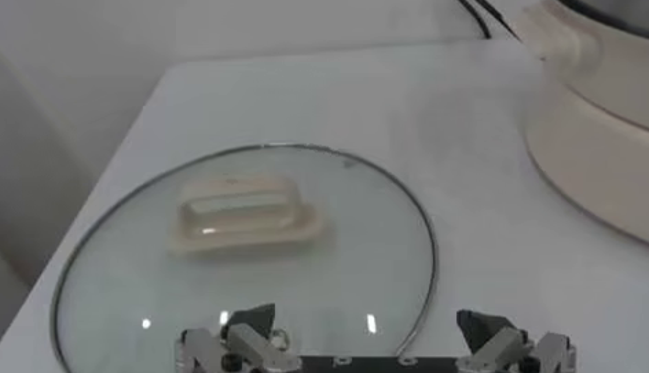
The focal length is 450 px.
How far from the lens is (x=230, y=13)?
2.017 ft

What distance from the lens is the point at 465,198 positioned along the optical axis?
15.21 inches

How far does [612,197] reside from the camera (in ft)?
1.068

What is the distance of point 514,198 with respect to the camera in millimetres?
381

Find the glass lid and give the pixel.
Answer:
(245, 275)

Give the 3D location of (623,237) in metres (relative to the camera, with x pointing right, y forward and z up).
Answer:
(0.231, 0.335, -0.039)

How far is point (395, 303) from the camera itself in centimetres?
30.2

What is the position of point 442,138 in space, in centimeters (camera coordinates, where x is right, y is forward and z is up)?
(12.1, 46.1, 4.9)

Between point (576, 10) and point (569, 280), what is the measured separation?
186 mm

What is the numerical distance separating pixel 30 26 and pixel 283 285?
0.541 metres

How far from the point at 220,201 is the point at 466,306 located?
18.4 cm

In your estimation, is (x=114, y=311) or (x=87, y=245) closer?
(x=114, y=311)

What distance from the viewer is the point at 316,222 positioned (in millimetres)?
328

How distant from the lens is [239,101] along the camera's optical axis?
0.553m

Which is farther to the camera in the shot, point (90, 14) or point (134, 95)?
point (134, 95)

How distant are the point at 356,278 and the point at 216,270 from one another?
10.4cm

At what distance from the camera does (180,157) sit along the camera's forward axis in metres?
0.469

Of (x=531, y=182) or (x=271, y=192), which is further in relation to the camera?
(x=531, y=182)
